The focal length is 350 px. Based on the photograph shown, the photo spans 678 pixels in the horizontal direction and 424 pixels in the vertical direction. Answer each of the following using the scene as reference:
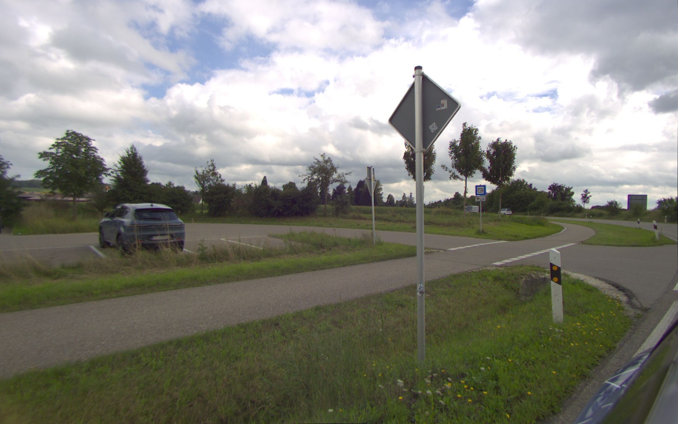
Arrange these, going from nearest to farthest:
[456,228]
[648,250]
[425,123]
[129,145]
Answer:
[425,123]
[648,250]
[456,228]
[129,145]

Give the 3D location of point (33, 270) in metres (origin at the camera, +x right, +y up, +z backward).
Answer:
(-6.85, -1.38, -7.96)

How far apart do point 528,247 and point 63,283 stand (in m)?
15.5

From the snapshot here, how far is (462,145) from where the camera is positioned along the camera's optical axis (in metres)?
24.0

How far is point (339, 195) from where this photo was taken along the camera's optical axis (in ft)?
99.8

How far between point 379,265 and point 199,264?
17.1 ft

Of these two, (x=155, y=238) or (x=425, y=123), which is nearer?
(x=425, y=123)

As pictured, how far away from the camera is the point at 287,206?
100ft

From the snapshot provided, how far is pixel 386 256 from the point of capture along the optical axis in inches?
452

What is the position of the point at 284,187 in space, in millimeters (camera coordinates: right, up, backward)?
(-4281, 1702, -30010)

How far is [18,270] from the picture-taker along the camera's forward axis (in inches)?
304

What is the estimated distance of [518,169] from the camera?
2913 cm

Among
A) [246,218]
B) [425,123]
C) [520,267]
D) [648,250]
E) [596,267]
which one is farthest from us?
[246,218]

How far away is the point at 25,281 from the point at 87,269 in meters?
1.38

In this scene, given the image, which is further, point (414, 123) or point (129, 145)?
point (129, 145)

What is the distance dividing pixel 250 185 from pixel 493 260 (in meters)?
23.3

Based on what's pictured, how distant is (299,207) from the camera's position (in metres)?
29.9

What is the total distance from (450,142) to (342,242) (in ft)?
48.6

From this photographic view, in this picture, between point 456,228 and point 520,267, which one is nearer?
point 520,267

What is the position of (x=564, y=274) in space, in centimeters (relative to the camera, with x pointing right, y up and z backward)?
(563, -156, -858)

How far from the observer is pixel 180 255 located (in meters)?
10.3

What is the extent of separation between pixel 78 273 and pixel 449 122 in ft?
29.9

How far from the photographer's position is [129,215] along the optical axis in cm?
1058
